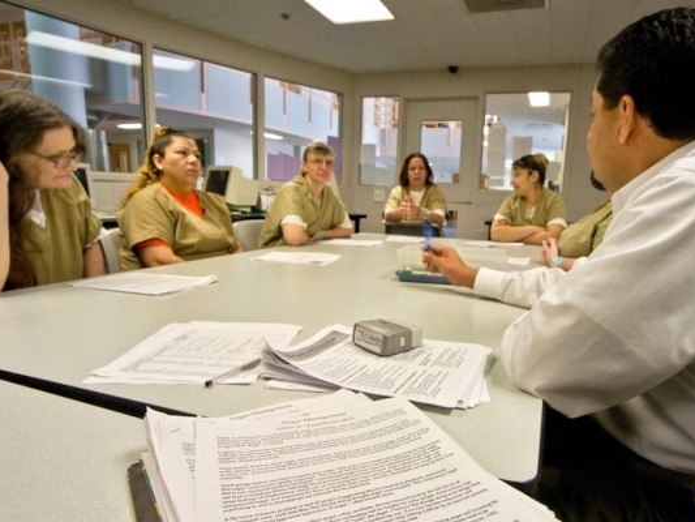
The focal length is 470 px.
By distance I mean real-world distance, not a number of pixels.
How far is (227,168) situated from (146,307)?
3.22m

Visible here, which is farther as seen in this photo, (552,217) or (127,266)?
(552,217)

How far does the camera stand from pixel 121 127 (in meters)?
4.15

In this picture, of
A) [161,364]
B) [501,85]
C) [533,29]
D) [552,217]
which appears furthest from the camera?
[501,85]

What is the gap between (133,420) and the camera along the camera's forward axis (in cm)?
60

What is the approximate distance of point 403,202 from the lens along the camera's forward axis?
13.0 ft

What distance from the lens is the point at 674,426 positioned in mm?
719

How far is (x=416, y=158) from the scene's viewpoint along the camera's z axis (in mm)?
4162

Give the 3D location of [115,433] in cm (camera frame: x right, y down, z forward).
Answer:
(-28, 21, 57)

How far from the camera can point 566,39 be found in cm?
437

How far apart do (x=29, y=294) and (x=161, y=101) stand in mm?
3650

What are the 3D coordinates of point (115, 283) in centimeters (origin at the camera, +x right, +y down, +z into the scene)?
(-67, 7, 137)

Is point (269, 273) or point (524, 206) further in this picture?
point (524, 206)

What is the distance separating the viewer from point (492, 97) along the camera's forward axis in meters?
5.69

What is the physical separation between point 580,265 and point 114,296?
1085 millimetres

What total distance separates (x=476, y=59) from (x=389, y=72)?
1.16m

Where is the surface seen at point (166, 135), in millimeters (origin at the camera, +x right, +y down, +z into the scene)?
(-824, -572, 2140)

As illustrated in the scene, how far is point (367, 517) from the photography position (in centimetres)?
41

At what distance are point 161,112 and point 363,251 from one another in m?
3.14

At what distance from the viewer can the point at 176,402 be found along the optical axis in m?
0.64

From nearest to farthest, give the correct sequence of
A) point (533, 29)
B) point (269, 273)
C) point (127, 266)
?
point (269, 273) < point (127, 266) < point (533, 29)

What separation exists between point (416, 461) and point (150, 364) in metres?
0.48
